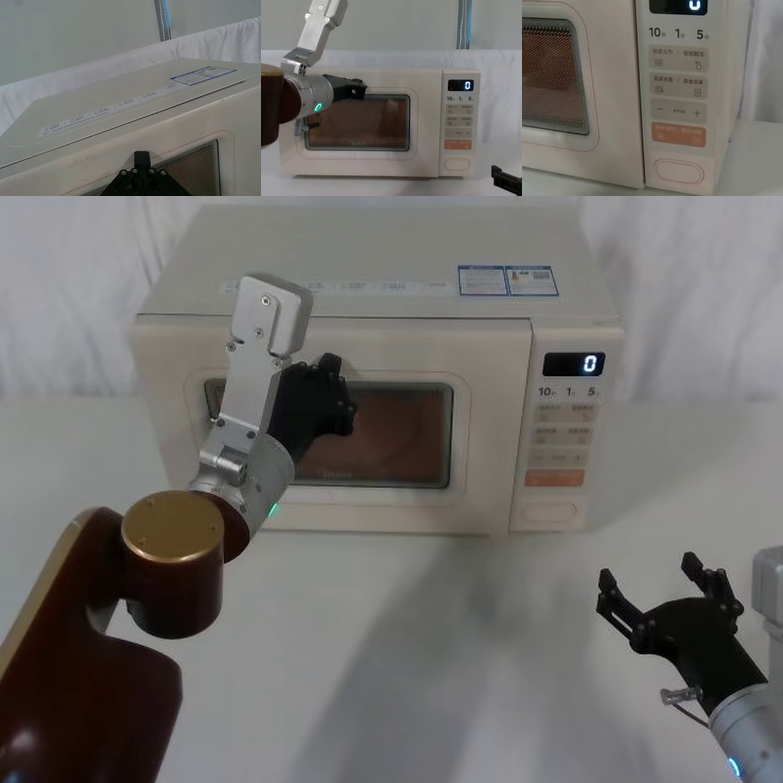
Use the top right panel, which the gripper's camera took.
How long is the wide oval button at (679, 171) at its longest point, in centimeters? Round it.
6 cm.
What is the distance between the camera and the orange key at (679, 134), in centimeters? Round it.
30 cm.
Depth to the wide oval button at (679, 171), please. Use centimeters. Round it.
32 cm.
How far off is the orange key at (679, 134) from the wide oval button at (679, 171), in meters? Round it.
0.05 m.
